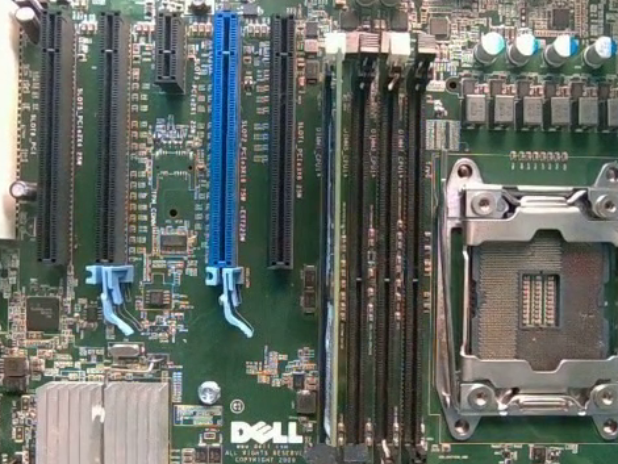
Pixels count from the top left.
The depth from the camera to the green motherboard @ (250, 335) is 7.0 in.
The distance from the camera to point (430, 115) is 7.7 in.
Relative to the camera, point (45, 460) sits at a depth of 6.9 in.
